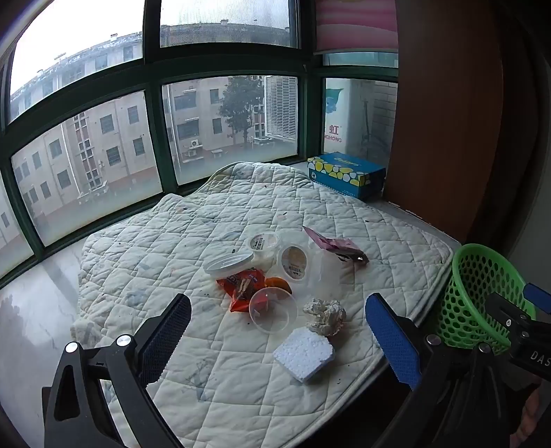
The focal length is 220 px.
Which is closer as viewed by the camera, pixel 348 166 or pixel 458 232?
pixel 458 232

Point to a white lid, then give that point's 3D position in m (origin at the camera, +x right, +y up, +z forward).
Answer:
(228,264), at (-0.079, -0.067, 0.352)

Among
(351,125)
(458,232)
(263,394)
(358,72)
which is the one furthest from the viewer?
(351,125)

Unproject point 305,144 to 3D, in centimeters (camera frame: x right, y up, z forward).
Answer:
(13.3, 36.1, 92.2)

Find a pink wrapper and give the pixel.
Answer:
[334,244]

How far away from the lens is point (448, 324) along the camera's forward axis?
27.2 cm

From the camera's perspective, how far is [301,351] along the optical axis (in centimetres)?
23.1

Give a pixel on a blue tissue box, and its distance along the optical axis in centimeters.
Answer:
(347, 175), 59.4 centimeters

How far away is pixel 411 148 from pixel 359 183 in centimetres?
18.8

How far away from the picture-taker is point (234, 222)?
533 millimetres

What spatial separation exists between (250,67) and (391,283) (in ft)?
2.552

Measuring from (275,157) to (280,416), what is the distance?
0.908m

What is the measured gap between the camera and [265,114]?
792 mm

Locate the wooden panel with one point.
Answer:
[448, 113]

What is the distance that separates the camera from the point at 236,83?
2.154ft

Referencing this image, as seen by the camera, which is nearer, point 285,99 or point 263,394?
point 263,394

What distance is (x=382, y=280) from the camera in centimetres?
34.7

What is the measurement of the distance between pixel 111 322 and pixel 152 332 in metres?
0.344

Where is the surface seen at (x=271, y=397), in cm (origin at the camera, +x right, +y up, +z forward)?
(-0.5, -21.1, 19.9)

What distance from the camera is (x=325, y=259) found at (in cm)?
34.2

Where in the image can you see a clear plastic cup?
(273, 309)

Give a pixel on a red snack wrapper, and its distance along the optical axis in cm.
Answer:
(244, 286), 32.2 cm

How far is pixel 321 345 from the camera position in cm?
23.2
